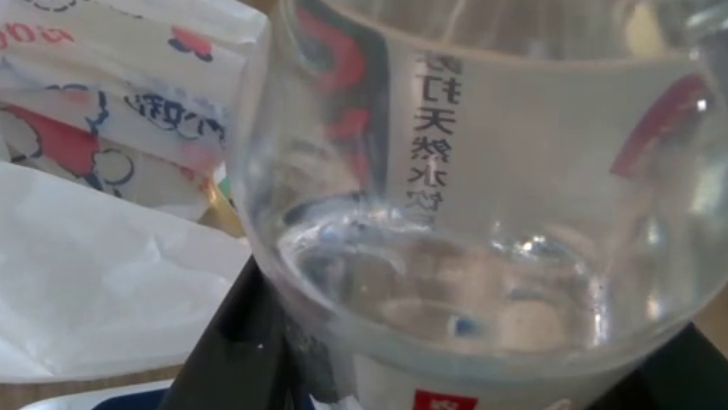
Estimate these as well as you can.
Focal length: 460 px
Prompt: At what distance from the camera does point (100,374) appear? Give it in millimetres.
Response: 146 mm

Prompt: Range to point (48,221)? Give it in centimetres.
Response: 13.6 cm

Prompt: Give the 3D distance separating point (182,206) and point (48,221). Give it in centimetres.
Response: 13.8 cm

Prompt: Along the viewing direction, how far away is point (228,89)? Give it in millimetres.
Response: 320 mm

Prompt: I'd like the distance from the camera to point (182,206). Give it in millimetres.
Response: 273 mm

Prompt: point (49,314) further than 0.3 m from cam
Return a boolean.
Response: False

